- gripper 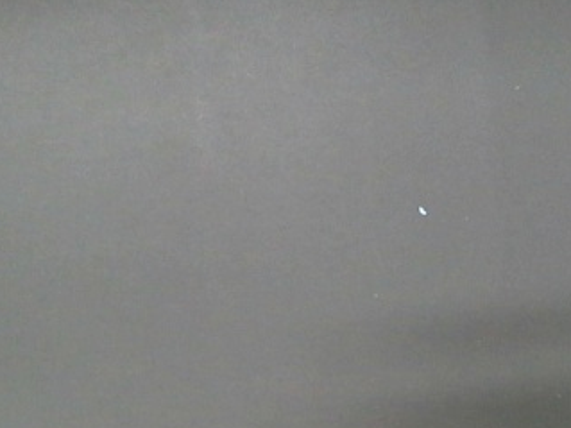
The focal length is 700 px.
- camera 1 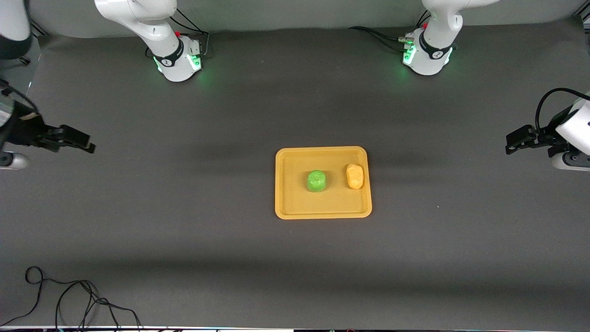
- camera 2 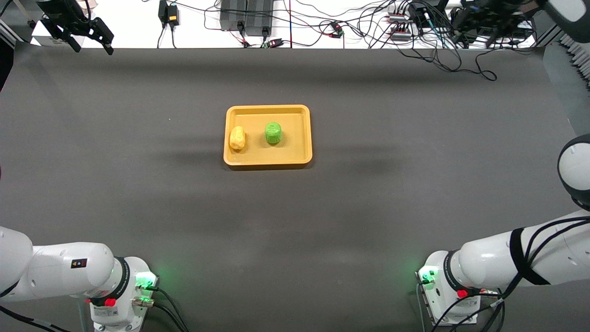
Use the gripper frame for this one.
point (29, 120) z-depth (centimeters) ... 56
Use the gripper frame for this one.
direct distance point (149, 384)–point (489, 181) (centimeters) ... 31
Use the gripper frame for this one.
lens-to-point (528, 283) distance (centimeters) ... 52
